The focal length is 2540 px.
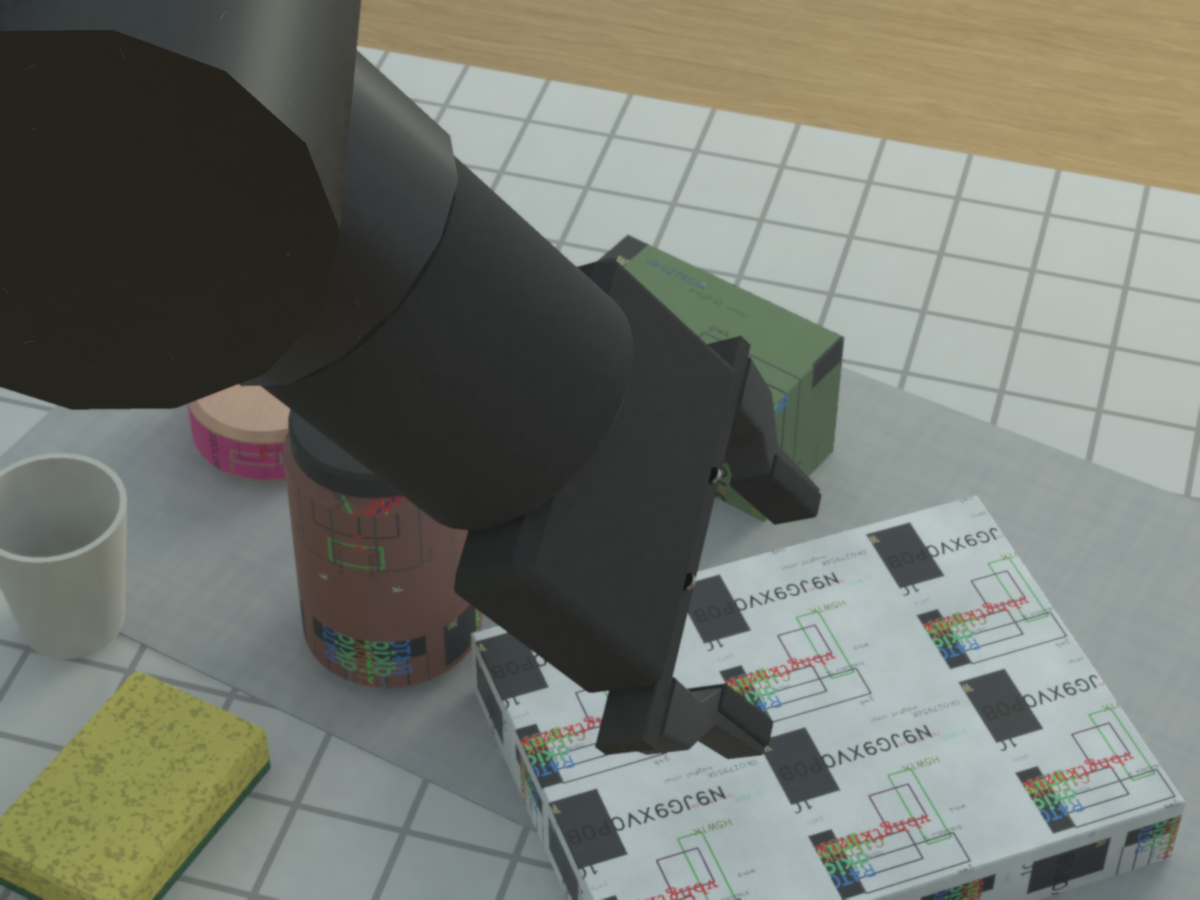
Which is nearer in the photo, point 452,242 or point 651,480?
point 452,242

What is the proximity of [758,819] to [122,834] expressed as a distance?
274 mm

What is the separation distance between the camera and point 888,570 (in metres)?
1.189

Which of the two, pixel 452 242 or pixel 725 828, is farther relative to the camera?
pixel 725 828

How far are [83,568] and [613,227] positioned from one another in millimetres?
415

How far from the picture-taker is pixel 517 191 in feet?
4.784

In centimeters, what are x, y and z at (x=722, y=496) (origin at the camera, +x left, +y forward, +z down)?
(-6.2, 127.4, 2.3)

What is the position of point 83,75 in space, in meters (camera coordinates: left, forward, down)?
(0.103, 0.505, -0.075)

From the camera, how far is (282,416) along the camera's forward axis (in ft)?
4.163

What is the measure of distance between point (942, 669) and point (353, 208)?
630 mm

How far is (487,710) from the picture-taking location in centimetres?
116.7

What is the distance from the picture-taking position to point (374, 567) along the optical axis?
112.3 centimetres

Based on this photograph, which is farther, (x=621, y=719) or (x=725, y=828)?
(x=725, y=828)

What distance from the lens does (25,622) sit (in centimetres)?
118.3

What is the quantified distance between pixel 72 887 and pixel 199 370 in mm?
568

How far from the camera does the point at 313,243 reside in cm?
53.6

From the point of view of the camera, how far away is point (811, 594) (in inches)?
46.35

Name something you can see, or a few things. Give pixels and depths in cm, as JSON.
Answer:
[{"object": "cup", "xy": [57, 523], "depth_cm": 120.8}]
